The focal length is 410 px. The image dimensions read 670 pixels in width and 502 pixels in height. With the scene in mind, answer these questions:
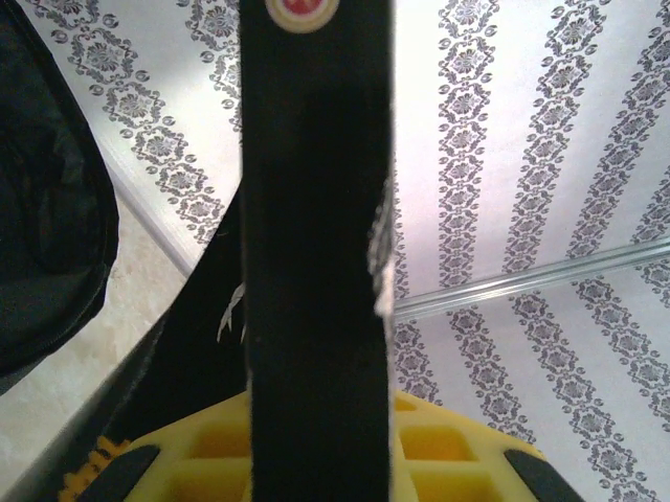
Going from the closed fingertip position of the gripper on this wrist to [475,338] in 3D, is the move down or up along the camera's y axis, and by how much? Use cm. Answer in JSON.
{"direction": "down", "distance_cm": 13.7}

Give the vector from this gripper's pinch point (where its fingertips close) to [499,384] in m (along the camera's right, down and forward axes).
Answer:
(0.324, 0.211, 0.679)

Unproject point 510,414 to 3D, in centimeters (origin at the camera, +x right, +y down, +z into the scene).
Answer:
(32.9, 29.0, 73.8)

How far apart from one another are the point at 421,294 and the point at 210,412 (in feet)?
2.776

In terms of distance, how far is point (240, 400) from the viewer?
0.081 metres

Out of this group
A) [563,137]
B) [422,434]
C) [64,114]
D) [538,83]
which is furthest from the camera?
[563,137]

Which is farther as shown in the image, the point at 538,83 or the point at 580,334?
the point at 580,334

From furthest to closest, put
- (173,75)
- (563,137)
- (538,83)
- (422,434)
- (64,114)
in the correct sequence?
(563,137) > (538,83) > (173,75) > (64,114) > (422,434)

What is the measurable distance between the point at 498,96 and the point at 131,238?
0.525 metres

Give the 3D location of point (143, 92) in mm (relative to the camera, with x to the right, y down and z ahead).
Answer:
(-213, -188, 473)

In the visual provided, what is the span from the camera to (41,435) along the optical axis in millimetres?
330

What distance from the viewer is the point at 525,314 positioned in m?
0.845

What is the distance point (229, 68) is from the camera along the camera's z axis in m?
0.468

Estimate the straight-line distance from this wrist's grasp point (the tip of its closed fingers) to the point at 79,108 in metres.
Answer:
0.364

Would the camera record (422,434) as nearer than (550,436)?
Yes

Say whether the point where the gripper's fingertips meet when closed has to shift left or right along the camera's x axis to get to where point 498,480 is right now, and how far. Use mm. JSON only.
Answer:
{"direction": "right", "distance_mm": 23}

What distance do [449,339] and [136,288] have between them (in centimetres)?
60.7

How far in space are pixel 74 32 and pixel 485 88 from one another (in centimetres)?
48.0

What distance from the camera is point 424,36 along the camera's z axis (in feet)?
1.547

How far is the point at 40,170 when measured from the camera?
342mm

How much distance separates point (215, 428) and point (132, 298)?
49.2 cm

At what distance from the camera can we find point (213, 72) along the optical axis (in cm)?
46.9

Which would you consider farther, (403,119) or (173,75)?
(403,119)

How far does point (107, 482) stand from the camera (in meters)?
0.055

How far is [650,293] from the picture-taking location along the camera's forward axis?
0.816 meters

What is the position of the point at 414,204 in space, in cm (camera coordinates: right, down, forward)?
(14.2, -8.3, 68.2)

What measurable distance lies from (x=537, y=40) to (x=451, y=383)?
0.592m
